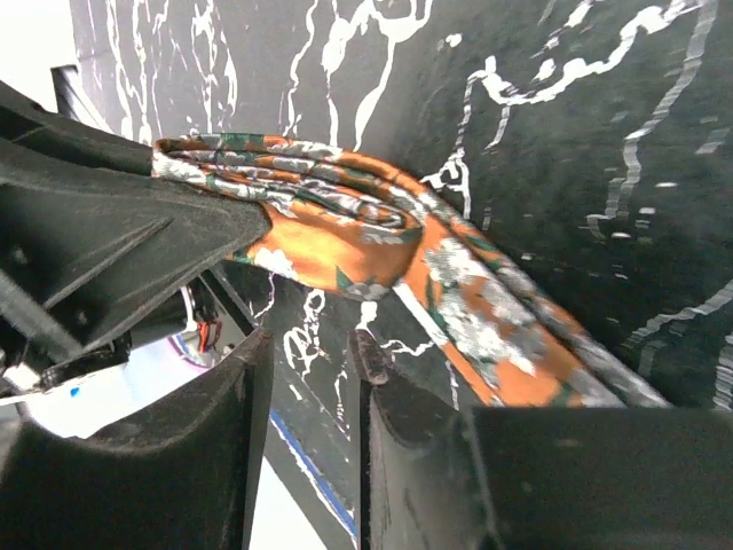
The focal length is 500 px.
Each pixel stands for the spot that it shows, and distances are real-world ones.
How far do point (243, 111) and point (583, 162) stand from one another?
0.181 m

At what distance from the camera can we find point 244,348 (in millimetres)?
120

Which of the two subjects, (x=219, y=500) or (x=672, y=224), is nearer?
(x=219, y=500)

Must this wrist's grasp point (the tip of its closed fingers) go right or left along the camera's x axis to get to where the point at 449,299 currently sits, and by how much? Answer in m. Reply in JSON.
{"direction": "right", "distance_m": 0.046}

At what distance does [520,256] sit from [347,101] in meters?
0.092

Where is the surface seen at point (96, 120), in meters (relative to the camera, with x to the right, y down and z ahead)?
(-0.261, -0.149, 0.461)

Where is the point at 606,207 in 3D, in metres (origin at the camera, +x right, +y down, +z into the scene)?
(0.064, -0.018, 0.137)

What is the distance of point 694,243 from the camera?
0.407 ft

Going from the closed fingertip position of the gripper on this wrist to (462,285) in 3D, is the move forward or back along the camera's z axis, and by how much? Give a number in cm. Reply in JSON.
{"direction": "forward", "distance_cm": 2.0}

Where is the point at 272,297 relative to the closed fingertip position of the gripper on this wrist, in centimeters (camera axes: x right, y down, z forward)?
(-3.9, -0.6, 14.8)

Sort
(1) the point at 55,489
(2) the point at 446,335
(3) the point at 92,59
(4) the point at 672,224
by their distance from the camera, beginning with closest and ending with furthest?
(1) the point at 55,489 < (4) the point at 672,224 < (2) the point at 446,335 < (3) the point at 92,59

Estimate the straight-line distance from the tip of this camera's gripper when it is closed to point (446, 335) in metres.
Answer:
0.058

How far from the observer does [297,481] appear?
1.157ft

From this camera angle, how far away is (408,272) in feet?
0.610

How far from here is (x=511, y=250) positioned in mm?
163

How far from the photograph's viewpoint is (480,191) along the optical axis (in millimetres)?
164

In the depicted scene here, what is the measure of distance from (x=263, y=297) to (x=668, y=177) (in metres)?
0.230

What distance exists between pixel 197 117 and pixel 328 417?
7.81 inches

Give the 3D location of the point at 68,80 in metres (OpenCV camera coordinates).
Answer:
(-0.313, -0.204, 0.498)

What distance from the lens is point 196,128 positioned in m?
0.306

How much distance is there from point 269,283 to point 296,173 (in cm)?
12.8

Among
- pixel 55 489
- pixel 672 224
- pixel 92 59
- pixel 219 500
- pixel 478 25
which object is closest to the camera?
pixel 55 489

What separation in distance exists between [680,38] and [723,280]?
56 millimetres

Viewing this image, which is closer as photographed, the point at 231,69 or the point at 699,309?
the point at 699,309

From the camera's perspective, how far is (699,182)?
0.392ft

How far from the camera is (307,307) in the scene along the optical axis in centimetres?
26.9

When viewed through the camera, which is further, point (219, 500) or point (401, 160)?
point (401, 160)
